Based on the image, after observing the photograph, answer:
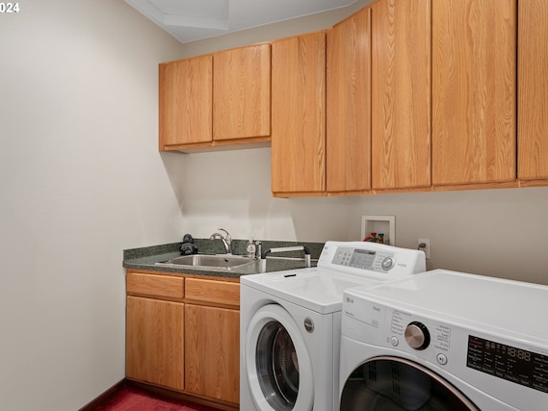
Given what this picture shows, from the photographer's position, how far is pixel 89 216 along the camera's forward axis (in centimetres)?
194

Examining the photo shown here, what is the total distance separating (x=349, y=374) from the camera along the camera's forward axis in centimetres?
108

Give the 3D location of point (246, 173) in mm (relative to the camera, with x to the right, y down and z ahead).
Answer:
(-228, -264, 2568)

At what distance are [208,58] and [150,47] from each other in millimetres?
492

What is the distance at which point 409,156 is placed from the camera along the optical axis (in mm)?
1520

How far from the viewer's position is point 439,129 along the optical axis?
4.64 feet

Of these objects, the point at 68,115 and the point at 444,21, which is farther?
the point at 68,115

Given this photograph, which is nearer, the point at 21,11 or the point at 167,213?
the point at 21,11

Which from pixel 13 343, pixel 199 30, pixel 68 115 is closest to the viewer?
pixel 13 343

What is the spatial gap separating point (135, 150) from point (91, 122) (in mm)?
376

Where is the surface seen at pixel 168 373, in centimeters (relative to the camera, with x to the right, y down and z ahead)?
(-69, 110, 205)

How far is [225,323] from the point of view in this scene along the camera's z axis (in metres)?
1.90

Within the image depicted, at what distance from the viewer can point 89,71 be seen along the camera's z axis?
1.94m

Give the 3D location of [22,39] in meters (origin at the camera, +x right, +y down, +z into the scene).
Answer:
(-1.25, -0.83, 1.58)

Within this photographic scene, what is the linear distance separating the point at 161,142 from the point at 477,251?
7.57 feet

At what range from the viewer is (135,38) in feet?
7.48

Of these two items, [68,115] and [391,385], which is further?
[68,115]

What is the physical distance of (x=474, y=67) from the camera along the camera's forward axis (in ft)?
4.26

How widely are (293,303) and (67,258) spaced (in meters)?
1.36

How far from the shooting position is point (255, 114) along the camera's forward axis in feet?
7.12

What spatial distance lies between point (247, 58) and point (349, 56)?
0.75m

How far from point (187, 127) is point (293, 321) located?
5.66ft

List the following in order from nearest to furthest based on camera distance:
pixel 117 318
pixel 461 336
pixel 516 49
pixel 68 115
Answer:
pixel 461 336
pixel 516 49
pixel 68 115
pixel 117 318
